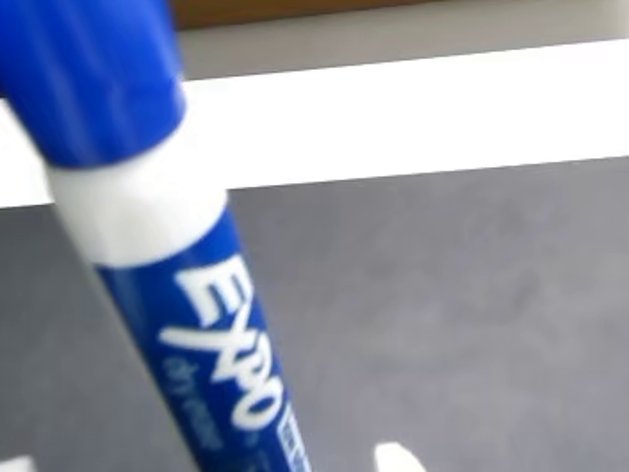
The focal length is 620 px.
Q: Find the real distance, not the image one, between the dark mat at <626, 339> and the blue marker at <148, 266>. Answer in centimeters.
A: 11.7 cm
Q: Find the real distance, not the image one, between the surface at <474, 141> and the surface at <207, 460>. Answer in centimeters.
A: 14.3 cm
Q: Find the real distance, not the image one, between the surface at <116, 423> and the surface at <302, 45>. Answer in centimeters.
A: 28.0 cm
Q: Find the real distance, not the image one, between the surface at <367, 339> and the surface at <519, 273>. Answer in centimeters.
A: 4.3 cm
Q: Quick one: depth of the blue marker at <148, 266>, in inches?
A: 2.5 in
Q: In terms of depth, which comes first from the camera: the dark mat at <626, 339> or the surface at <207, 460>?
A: The surface at <207, 460>
